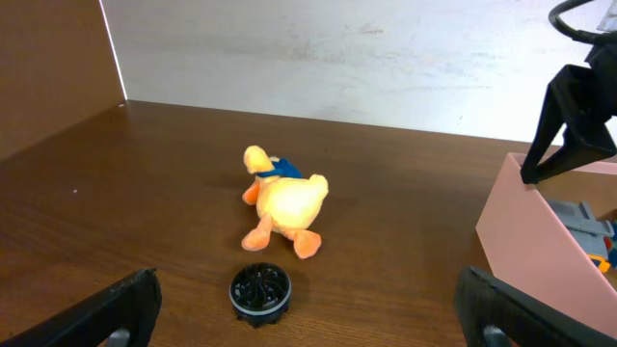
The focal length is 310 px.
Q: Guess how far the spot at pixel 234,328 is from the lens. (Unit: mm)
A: It's 257 millimetres away.
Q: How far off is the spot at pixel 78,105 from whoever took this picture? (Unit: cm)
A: Its depth is about 58.3 centimetres.
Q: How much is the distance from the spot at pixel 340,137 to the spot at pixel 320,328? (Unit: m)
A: About 0.364 metres.
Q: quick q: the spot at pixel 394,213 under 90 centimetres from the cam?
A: yes
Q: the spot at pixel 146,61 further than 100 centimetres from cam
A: no
